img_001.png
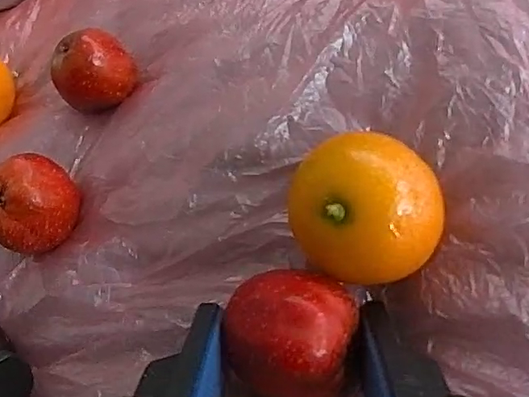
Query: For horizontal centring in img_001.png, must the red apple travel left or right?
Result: Right.
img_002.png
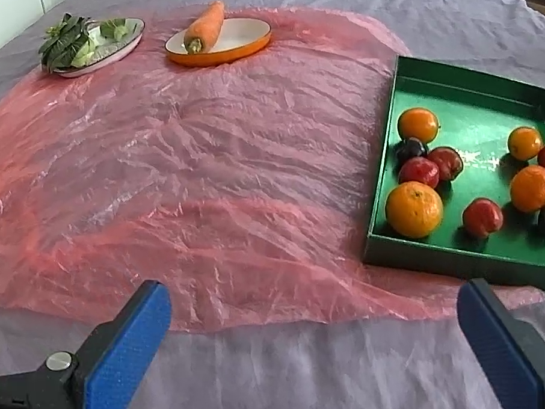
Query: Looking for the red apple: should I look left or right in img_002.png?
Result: Right.
